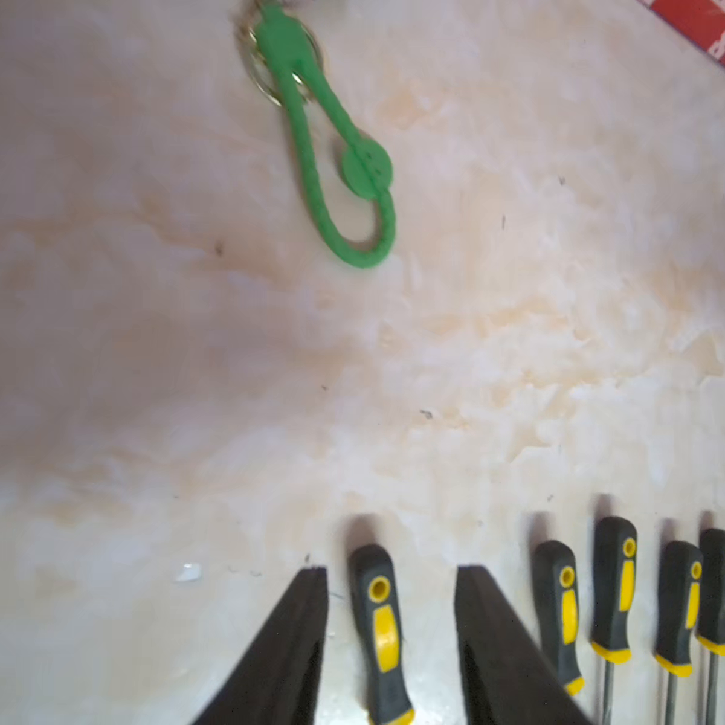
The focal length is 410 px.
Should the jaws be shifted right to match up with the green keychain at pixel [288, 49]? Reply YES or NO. NO
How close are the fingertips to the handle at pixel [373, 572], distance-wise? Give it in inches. 2.2 inches
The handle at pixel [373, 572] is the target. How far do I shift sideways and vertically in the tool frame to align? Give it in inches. 0.2 inches to the left, 1.7 inches down
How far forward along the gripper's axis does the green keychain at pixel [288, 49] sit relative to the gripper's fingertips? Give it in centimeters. 11.6 centimeters
